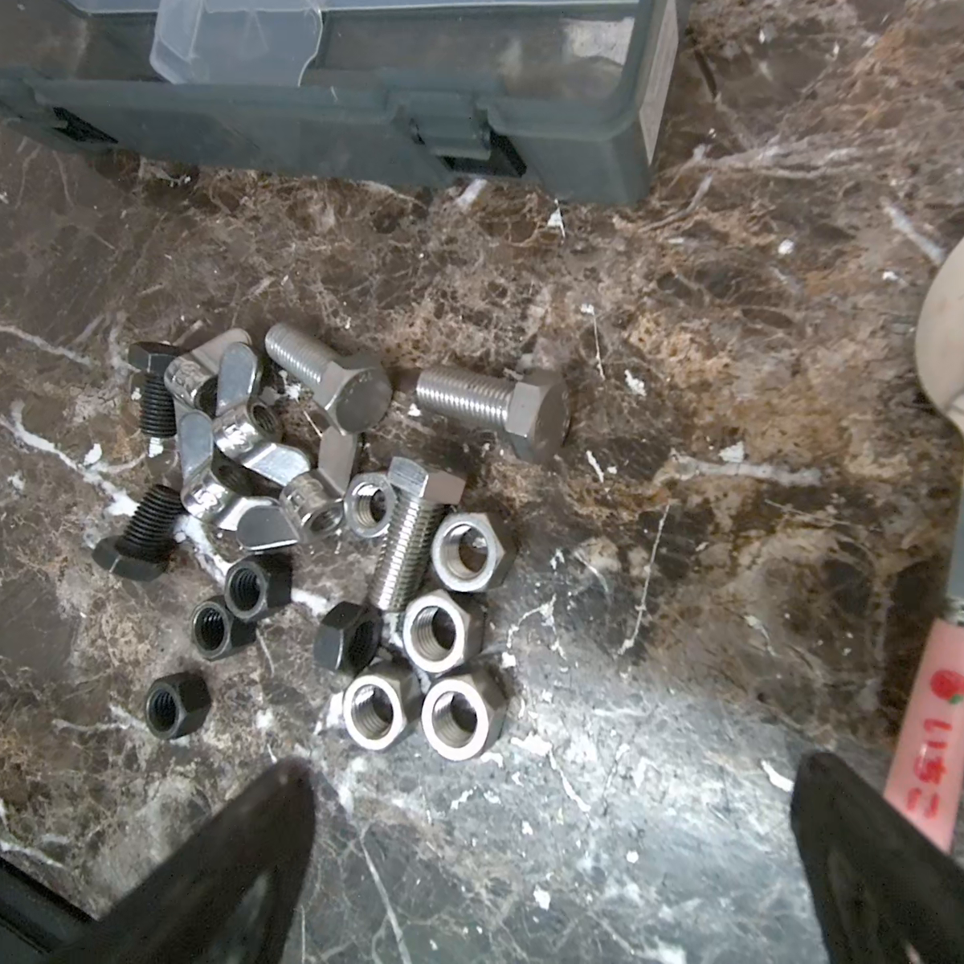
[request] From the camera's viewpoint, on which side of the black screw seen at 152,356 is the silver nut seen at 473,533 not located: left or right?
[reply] left
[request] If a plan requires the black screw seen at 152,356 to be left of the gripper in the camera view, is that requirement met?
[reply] yes
